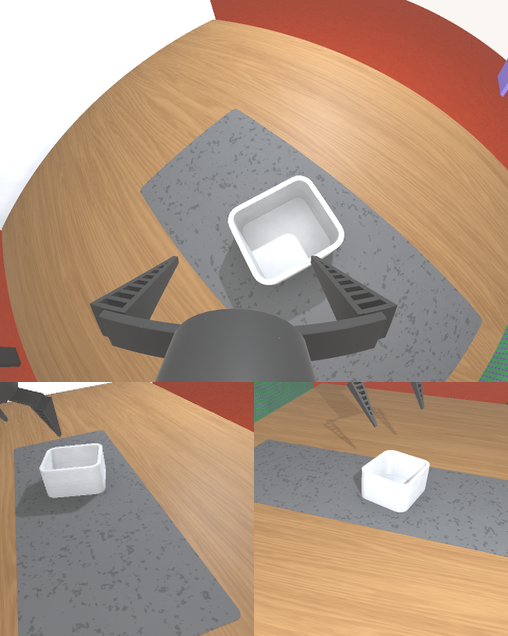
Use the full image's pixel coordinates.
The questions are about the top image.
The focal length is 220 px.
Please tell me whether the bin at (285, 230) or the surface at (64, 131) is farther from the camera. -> surface at (64, 131)
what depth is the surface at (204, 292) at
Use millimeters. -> 278
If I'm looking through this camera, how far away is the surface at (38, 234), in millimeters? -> 376
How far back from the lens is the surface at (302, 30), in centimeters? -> 162.3
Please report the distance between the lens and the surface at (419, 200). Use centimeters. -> 28.0
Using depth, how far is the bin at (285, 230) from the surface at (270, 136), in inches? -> 6.5
